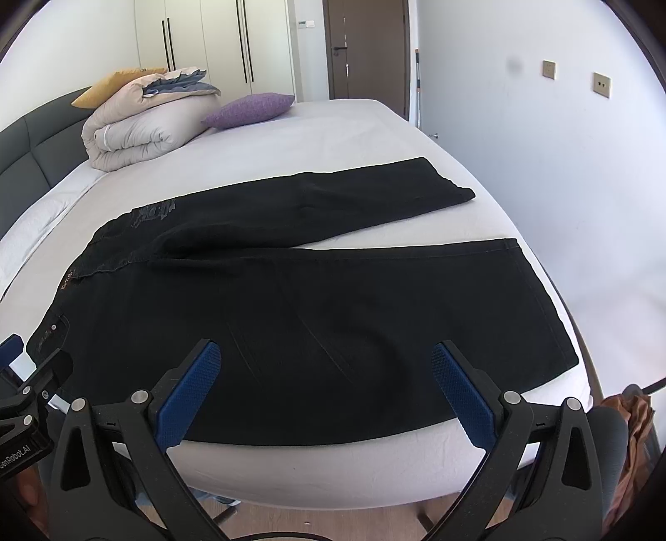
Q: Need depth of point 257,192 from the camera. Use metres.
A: Point 257,192 sits about 0.566 m away.
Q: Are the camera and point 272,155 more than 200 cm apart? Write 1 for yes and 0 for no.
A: 0
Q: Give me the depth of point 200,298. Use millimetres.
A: It's roughly 344 mm from the lens.
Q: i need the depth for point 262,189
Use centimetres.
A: Around 57.0 cm.
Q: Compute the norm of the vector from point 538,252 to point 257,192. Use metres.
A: It's about 1.501 m.
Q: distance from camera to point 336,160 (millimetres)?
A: Estimated at 696 mm.
